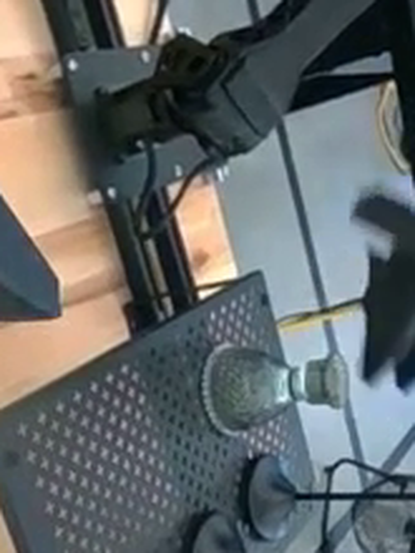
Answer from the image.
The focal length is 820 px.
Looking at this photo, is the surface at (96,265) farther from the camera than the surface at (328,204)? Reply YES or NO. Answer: NO.
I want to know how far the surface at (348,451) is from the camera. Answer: 292.9 centimeters.
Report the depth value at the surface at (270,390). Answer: 57.1 centimeters.
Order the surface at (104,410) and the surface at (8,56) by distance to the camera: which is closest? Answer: The surface at (104,410).
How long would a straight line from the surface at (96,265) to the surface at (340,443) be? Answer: 233.6 centimeters.
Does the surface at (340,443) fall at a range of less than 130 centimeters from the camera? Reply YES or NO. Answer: NO.
